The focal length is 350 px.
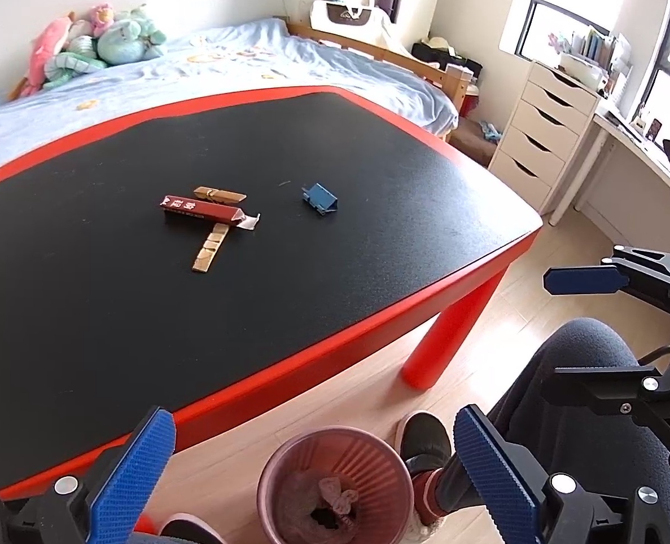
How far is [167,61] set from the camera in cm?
99.1

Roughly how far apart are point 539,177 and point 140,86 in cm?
159.3

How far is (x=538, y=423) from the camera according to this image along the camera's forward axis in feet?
0.842

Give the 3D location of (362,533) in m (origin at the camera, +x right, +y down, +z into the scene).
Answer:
(0.053, 0.436, 0.465)

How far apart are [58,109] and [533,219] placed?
1.138 meters

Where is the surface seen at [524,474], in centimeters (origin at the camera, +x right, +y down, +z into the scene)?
(4.7, 4.7, 6.4)

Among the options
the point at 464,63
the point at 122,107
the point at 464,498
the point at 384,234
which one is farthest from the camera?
the point at 464,63

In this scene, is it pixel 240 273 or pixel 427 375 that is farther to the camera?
pixel 427 375

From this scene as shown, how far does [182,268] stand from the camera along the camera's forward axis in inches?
10.06

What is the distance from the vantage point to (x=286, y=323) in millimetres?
237

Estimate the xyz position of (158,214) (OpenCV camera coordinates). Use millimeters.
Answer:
(-165, -59, 296)

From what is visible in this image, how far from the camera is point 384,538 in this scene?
371 millimetres

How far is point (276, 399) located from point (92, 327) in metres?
0.146

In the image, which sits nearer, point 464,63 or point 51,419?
point 51,419

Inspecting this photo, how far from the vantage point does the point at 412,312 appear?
274mm

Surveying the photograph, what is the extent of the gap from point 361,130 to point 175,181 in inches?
11.32

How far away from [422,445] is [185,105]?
2.461 ft

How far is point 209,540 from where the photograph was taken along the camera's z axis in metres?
0.418

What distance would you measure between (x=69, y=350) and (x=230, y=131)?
0.353m

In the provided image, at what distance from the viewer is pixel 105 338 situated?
200 millimetres

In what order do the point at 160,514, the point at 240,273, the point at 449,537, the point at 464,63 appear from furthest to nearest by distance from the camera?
the point at 464,63 → the point at 449,537 → the point at 160,514 → the point at 240,273

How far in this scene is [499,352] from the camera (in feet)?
2.806

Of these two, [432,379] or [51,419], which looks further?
[432,379]
